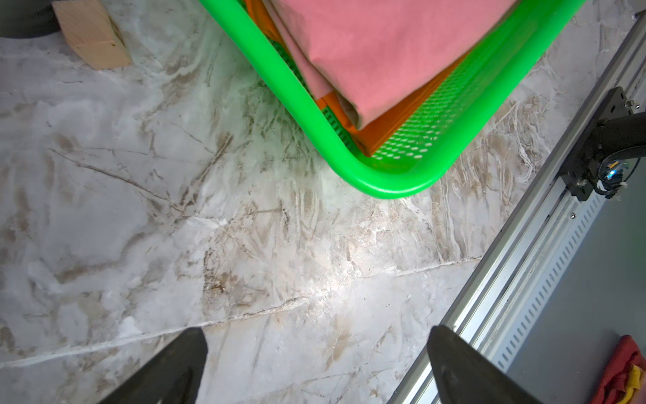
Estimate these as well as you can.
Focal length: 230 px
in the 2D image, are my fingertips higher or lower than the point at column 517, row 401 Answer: higher
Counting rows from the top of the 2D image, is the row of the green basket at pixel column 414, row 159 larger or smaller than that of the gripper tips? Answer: smaller
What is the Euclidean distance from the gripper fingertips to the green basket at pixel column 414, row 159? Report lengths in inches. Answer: 5.1 inches
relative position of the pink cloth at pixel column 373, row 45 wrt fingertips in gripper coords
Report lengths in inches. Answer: right 1.6 inches, up 4.5 inches and forward 5.8 inches
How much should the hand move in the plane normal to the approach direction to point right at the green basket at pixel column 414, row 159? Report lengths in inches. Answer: right 2.7 inches and up 1.7 inches
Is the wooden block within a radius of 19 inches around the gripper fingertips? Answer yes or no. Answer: yes
